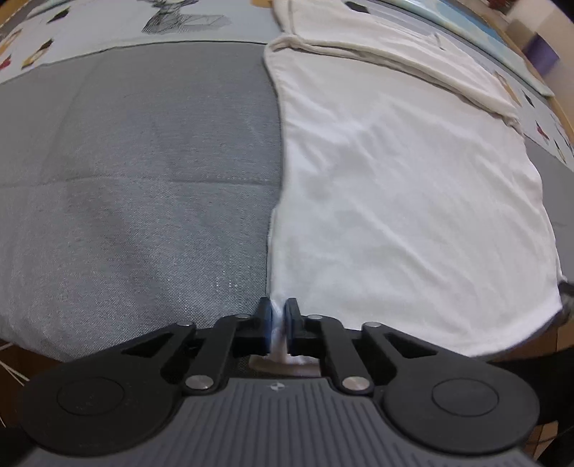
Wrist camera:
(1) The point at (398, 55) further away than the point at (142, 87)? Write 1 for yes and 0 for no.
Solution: 1
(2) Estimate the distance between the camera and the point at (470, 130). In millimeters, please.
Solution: approximately 274 mm
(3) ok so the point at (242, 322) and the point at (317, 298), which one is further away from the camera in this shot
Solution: the point at (317, 298)
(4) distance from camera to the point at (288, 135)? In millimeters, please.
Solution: approximately 212 mm
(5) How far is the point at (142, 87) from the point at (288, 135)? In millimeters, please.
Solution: approximately 160 mm
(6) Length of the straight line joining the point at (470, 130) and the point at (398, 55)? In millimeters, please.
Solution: approximately 141 mm
